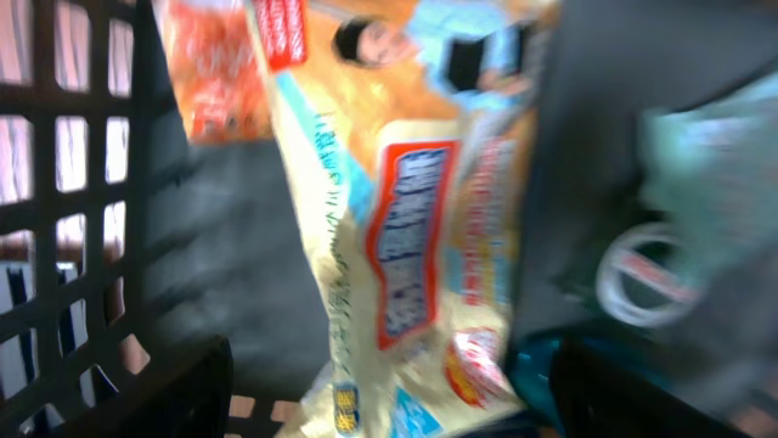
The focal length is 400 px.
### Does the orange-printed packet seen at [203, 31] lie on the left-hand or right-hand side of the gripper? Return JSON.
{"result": "left"}

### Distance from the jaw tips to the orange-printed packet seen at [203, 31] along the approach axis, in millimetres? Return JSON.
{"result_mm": 94}

